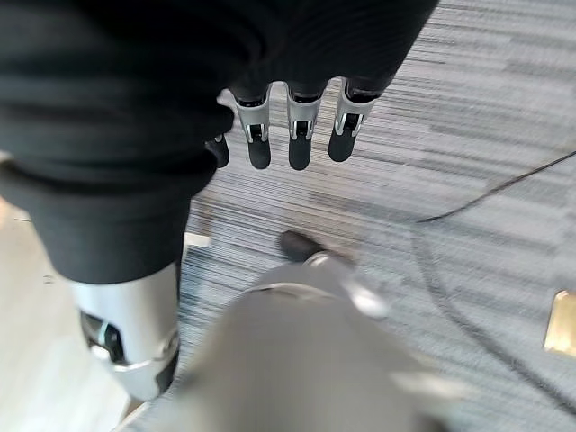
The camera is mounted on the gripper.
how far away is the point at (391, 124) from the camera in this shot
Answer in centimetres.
57.1 cm
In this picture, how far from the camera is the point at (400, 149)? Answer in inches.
22.2 in
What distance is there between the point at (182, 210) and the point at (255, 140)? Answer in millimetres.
114 mm
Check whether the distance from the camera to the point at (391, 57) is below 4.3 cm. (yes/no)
no
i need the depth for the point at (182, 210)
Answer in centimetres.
7.2 cm
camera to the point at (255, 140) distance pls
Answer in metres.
0.173 m
